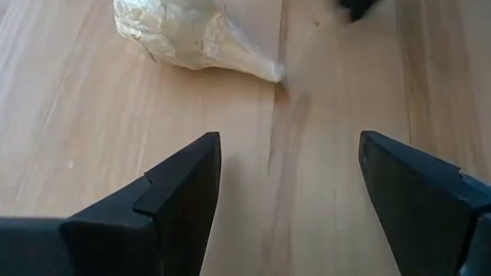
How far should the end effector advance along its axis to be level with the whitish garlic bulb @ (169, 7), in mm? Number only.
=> 19
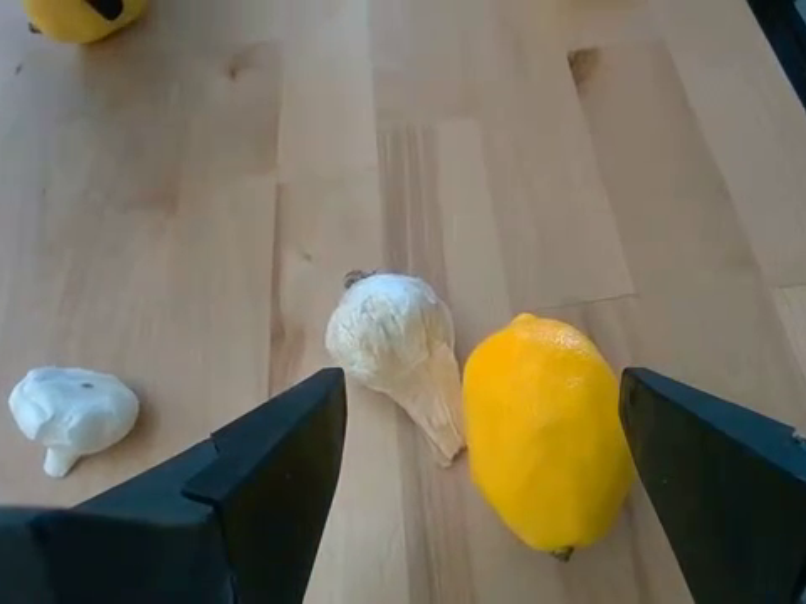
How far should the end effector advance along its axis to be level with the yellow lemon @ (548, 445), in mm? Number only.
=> 21
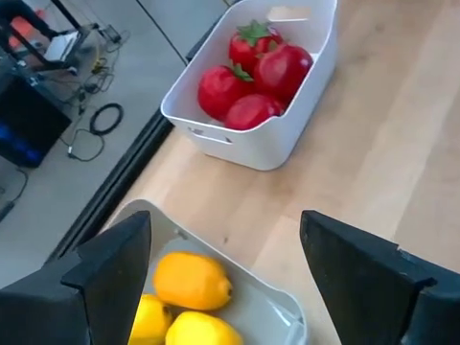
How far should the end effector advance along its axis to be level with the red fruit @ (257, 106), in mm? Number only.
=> 217
